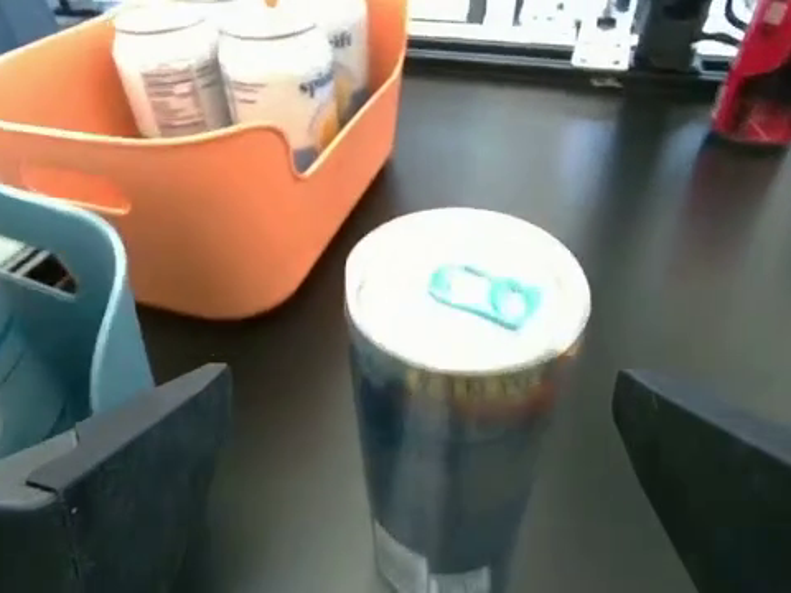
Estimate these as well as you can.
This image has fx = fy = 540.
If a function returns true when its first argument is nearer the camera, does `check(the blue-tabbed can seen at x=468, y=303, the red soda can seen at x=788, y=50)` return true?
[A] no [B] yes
B
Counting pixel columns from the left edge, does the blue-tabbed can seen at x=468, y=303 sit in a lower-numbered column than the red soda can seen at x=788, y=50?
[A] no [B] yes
B
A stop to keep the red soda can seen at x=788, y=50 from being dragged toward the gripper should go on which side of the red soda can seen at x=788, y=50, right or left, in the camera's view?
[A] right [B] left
B
